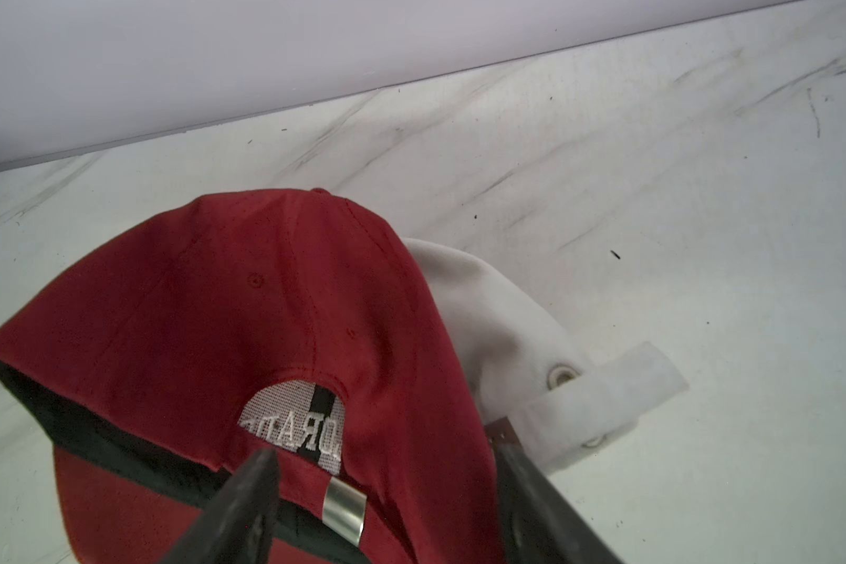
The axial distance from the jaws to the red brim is 1 inch.
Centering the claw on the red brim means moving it 5 inches left and 3 inches down.
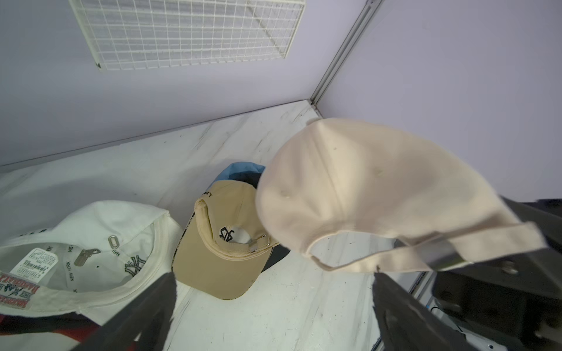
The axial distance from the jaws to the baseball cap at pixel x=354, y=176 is 3 inches.
